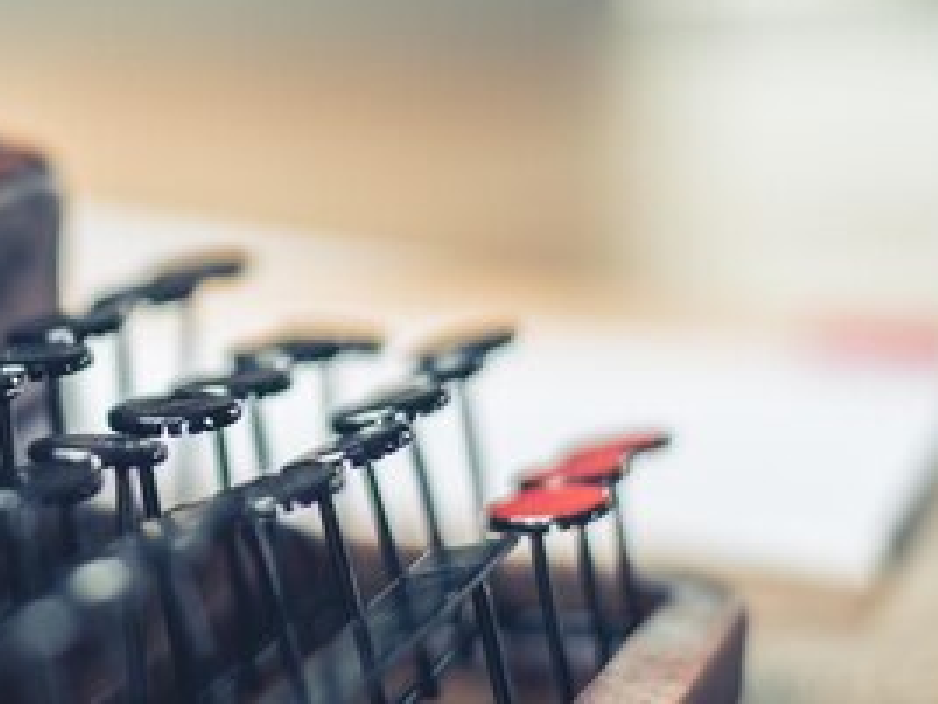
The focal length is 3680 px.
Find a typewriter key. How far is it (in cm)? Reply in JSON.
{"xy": [344, 576], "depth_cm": 19.5}
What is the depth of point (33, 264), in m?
0.226
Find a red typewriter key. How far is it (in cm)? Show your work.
Pixel: (533, 530)
Opposite edges: (547, 488), (572, 698)
Span in the image = √((572 - 547)² + (698 - 488)²) = 211 px
Actual span ≈ 1.1 cm
Depth = focal length · actual span / span in the image = 3680 · 1.1 / 211 = 19.2 cm
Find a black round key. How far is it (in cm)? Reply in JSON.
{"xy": [309, 348], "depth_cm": 22.2}
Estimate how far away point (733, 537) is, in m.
0.267
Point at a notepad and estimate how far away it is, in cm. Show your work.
Pixel: (572, 380)
Opposite edges: (68, 253), (936, 485)
Span in the image = √((936 - 68)² + (485 - 253)²) = 898 px
Actual span ≈ 7.6 cm
Depth = focal length · actual span / span in the image = 3680 · 7.6 / 898 = 31.1 cm
